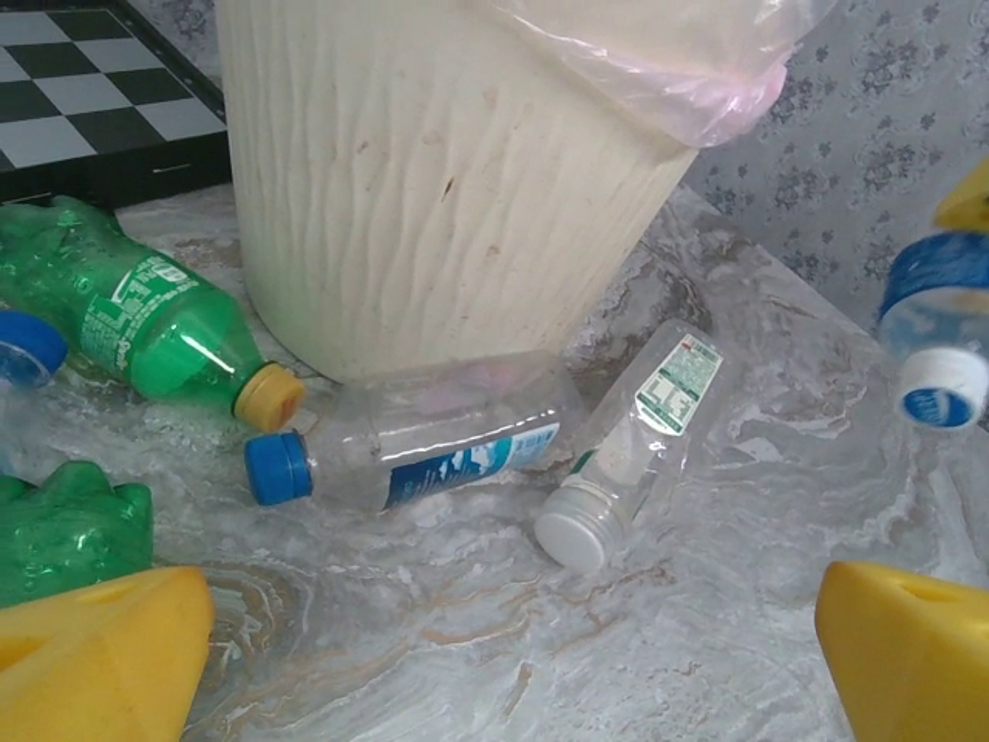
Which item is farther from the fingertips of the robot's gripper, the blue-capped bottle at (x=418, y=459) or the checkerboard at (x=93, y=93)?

The checkerboard

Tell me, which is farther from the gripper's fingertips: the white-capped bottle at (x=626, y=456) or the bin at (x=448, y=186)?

The white-capped bottle

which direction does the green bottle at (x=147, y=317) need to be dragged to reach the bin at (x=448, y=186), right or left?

Right

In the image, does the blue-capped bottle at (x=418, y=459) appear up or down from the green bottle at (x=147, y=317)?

Down

